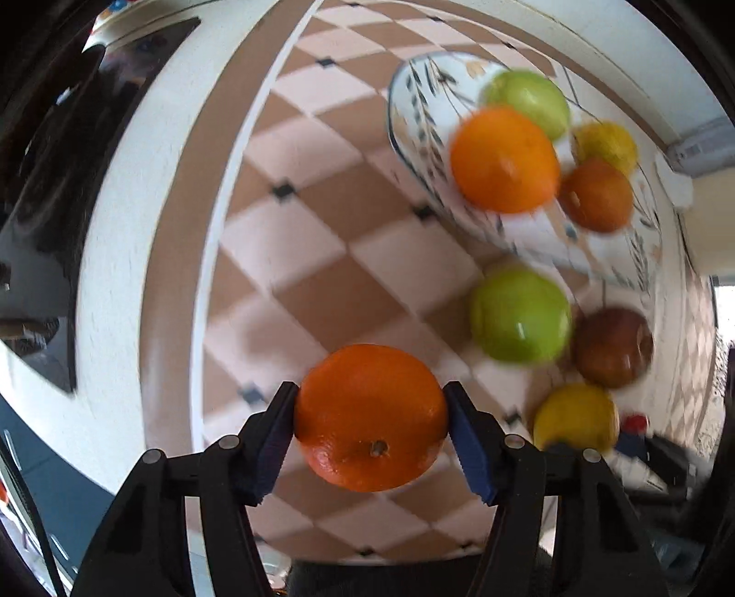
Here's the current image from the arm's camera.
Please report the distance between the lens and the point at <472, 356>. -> around 15.9 cm
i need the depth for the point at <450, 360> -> around 15.7 cm
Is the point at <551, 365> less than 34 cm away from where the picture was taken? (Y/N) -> Y
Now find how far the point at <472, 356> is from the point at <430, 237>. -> around 7.5 cm
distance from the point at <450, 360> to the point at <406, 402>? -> around 8.0 cm
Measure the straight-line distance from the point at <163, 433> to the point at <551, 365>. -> around 27.2 cm
